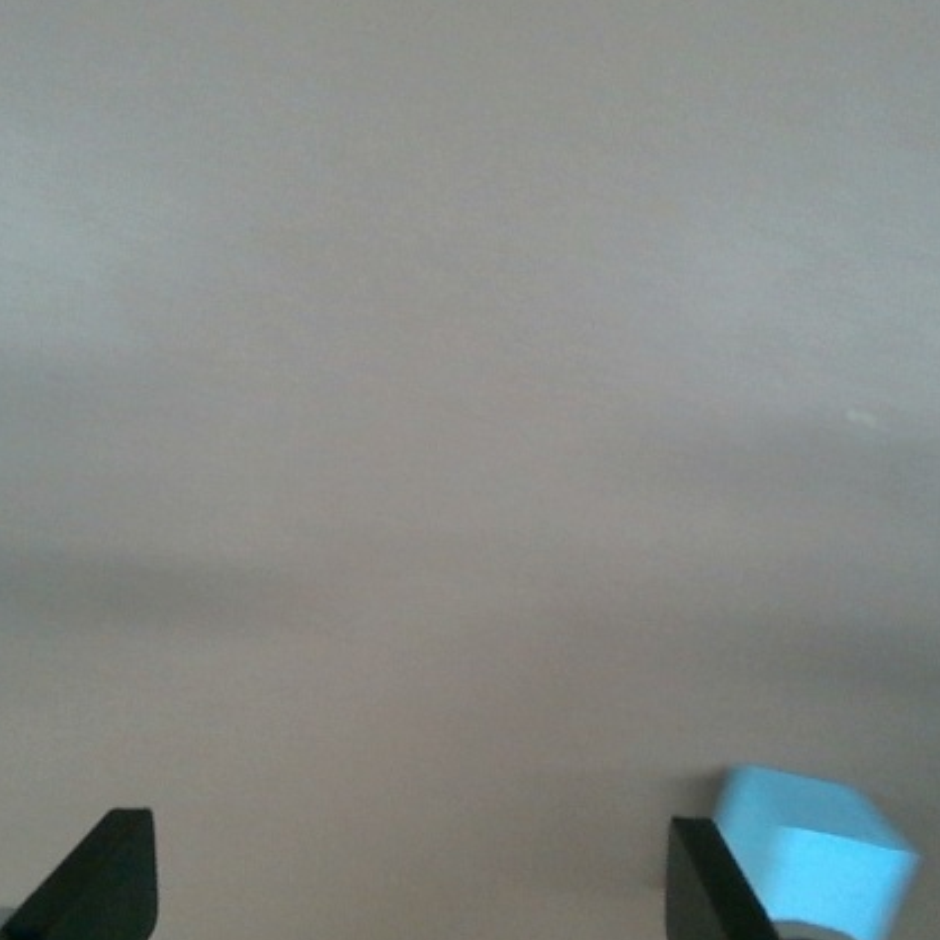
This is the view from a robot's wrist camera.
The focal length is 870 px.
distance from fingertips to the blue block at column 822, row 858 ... 25.9 cm
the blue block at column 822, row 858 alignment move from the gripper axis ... right by 15.7 cm / down by 8.7 cm
